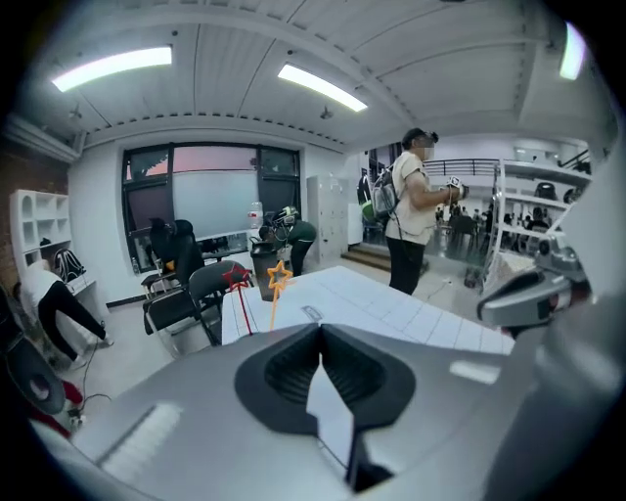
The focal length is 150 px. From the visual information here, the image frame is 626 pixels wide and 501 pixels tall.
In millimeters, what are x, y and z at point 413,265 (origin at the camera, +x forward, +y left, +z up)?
(871, -644, -107)

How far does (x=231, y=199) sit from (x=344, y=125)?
105.84 inches

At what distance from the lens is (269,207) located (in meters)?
2.927

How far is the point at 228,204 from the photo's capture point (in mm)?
2451

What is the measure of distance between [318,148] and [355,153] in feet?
3.416

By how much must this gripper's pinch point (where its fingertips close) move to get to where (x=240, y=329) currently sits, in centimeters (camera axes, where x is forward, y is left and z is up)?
(24.9, 22.3, -17.2)

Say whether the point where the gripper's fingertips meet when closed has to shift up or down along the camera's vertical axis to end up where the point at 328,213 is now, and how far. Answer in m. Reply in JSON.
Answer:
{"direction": "up", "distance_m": 0.792}

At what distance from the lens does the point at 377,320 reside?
38.2 cm

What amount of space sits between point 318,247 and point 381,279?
1.380m

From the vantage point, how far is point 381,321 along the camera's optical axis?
375mm

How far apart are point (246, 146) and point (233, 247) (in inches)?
79.76

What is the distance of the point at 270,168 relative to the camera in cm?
277.1

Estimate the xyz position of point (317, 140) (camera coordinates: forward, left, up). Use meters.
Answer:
(2.866, -0.028, 2.464)

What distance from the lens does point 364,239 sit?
13.064 feet

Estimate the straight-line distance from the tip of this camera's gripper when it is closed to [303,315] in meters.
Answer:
0.350

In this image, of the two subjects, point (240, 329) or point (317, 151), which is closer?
point (240, 329)

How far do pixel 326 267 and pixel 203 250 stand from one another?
238.5 cm

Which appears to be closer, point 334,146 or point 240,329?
point 240,329

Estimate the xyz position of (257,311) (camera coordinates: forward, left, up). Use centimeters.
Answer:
(43.9, 19.0, -20.2)

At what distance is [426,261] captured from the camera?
2.435 meters

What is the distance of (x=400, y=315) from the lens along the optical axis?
38.6 centimetres

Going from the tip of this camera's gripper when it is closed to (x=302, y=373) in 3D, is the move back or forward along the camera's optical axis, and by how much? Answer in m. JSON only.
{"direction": "back", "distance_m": 0.035}

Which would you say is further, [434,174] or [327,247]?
[434,174]

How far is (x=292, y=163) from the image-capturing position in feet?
10.006

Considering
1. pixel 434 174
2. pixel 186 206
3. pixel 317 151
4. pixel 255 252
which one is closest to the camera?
pixel 255 252

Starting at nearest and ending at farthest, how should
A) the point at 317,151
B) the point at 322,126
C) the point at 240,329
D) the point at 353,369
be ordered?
1. the point at 353,369
2. the point at 240,329
3. the point at 322,126
4. the point at 317,151

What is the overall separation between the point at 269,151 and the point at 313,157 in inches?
37.89
